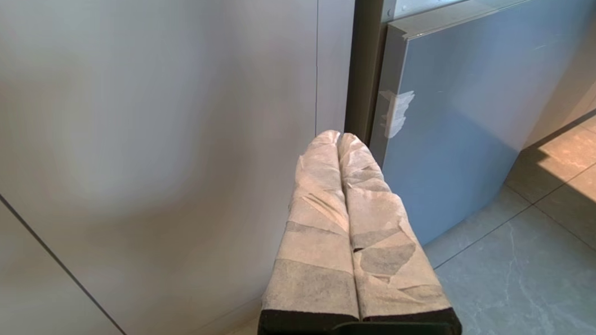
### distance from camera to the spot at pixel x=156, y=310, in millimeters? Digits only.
746

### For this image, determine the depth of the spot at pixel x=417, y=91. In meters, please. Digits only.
0.611

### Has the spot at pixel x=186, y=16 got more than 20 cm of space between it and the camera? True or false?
True.

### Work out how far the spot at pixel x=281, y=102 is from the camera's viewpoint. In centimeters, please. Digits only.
57.5

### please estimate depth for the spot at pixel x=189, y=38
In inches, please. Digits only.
17.1

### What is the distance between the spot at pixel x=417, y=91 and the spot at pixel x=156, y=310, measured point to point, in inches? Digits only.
25.5

